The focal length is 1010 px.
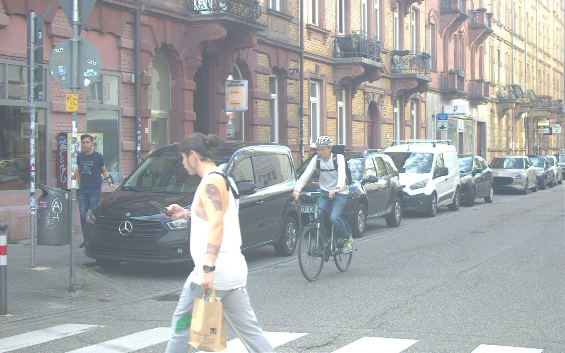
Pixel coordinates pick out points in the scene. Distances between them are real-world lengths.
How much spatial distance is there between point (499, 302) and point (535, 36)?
203 ft

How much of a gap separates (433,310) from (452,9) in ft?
121

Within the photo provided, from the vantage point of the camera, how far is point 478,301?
10.8m

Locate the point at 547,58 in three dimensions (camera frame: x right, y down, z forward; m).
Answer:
(19.05, -8.11, 72.07)

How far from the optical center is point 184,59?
73.6 feet

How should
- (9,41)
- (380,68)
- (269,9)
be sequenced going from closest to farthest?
1. (9,41)
2. (269,9)
3. (380,68)

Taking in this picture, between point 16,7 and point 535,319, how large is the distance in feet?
35.5

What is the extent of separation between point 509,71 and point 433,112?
18.5 metres

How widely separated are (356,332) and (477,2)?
39.7m

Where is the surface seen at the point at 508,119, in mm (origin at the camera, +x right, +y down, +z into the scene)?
(13363, -3094, 59236)

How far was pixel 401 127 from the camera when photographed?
38323 millimetres

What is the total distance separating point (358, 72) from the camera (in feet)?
105

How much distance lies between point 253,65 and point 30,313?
52.3 feet

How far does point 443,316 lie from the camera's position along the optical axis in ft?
32.2

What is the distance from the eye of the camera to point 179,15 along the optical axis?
2167 centimetres

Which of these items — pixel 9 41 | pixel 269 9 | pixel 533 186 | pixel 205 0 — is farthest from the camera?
pixel 533 186

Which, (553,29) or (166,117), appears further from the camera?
(553,29)

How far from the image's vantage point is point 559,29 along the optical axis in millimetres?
78925

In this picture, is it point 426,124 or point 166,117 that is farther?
point 426,124

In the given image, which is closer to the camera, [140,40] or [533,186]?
[140,40]

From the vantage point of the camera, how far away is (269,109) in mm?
26857

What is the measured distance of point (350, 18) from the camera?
110 feet

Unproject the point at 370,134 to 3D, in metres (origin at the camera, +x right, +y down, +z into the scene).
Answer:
(3.09, -1.32, 34.77)
